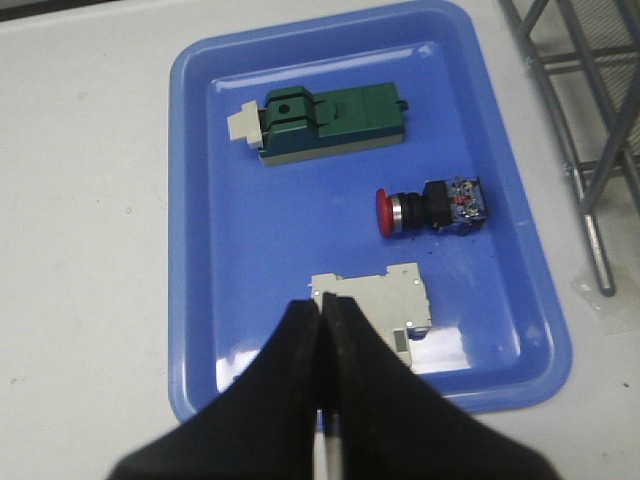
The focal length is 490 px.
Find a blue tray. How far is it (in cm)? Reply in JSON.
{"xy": [254, 229], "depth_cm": 39.4}
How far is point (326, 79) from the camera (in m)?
0.44
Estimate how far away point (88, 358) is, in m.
0.38
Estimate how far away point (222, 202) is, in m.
0.41
